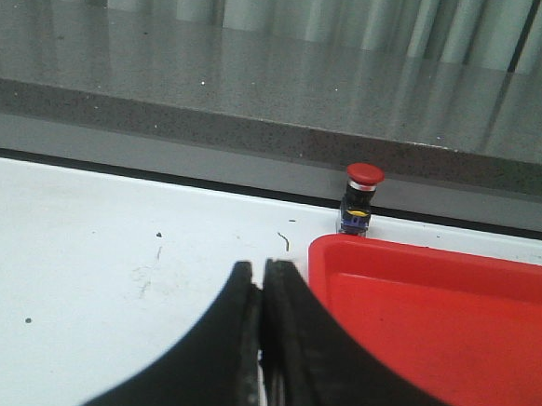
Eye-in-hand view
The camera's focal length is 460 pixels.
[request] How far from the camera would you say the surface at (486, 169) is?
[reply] 51.5 cm
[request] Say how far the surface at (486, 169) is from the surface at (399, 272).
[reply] 17.9 cm
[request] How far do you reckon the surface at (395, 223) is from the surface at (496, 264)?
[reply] 12.9 cm
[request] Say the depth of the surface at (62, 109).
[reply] 52.0 cm
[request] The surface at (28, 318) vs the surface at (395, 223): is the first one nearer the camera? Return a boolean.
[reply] true
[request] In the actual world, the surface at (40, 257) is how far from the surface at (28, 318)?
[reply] 7.5 cm
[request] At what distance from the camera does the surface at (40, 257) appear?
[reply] 39.7 cm
